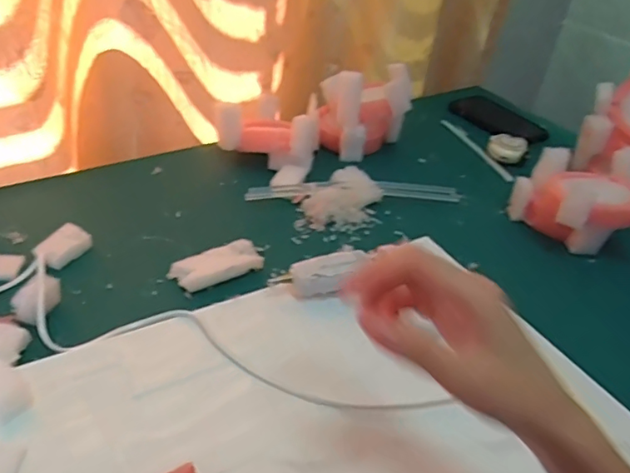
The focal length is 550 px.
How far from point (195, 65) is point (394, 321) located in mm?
535

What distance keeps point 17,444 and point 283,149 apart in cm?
43.3

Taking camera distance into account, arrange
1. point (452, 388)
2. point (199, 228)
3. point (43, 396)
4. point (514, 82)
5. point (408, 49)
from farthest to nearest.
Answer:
point (514, 82) > point (408, 49) > point (199, 228) > point (43, 396) > point (452, 388)

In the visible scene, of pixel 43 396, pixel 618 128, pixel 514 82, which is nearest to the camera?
pixel 43 396

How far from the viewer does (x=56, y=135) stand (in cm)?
63.3

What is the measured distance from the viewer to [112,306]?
50.3 centimetres

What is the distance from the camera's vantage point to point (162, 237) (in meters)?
0.582

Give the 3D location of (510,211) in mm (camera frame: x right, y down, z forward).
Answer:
(238, -30, 681)

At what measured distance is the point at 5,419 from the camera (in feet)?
1.257

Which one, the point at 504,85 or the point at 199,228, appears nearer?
the point at 199,228

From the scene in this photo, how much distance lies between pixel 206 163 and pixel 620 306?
52.3 cm

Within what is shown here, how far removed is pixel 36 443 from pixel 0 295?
0.563 ft

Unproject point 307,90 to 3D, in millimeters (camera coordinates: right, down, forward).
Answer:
(-12, -232, 870)

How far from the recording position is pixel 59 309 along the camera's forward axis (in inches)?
19.34

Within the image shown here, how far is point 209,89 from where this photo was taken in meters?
0.720

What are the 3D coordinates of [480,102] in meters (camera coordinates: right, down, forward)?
(0.277, -0.225, 0.932)

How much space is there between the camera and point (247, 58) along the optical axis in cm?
71.3

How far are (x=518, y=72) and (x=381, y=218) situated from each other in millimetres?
786

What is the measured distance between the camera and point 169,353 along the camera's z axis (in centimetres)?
44.8

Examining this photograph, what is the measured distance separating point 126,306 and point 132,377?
9.8 centimetres

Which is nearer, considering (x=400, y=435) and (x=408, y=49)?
(x=400, y=435)

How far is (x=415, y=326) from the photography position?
0.898ft

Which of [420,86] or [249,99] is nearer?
[249,99]
